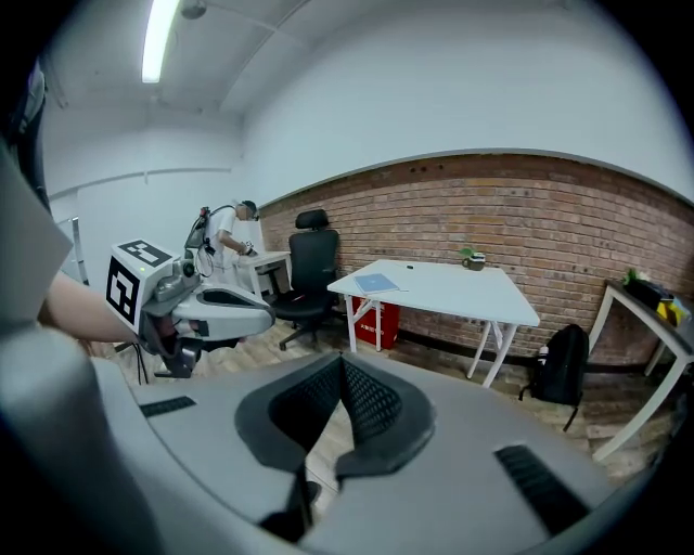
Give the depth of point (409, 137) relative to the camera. 0.82 meters
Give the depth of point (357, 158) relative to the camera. 1.07 meters
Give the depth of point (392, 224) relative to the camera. 1.20 meters
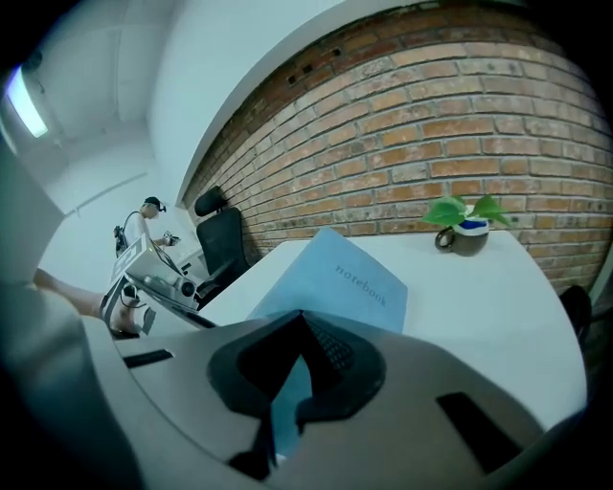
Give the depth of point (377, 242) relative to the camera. 0.39 meters
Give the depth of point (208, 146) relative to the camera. 0.76 meters
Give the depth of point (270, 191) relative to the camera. 0.73 meters
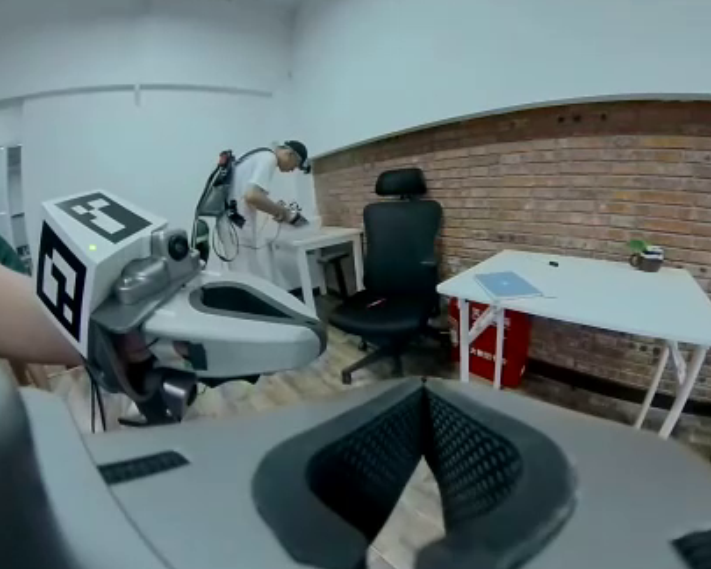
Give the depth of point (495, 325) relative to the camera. 1.20 meters
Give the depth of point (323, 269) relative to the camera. 2.91 meters
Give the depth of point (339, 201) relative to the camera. 2.38 meters
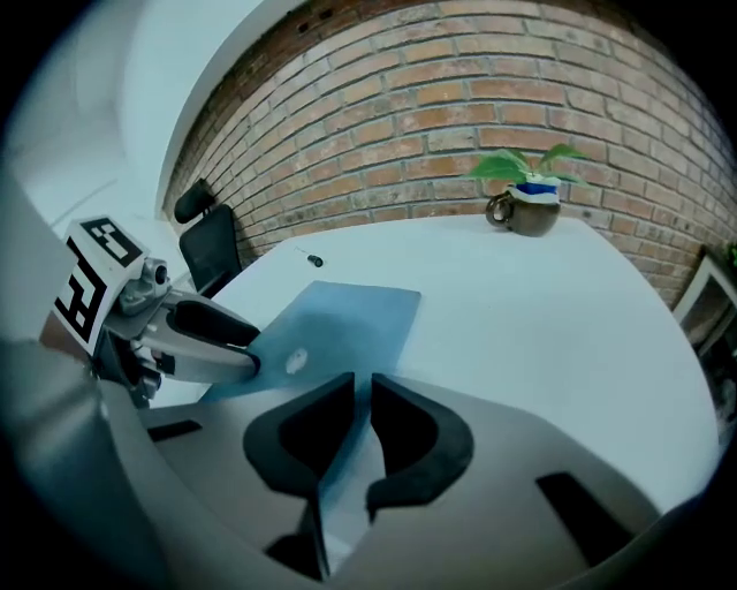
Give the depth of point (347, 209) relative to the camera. 0.53 meters
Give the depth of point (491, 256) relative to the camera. 0.20 meters
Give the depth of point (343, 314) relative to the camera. 0.18 meters
